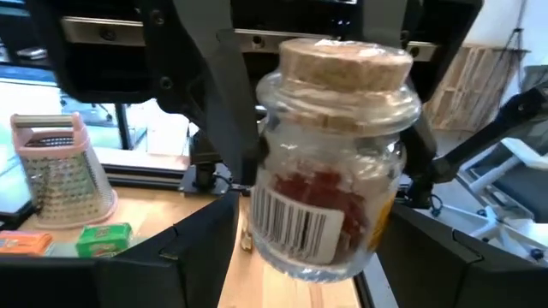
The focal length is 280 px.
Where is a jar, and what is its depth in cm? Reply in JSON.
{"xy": [337, 99], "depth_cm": 5.5}
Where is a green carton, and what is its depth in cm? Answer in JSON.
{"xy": [104, 240], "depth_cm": 44.3}
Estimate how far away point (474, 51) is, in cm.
312.6
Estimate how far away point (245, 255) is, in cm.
59.6
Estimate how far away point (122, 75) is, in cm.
12.8
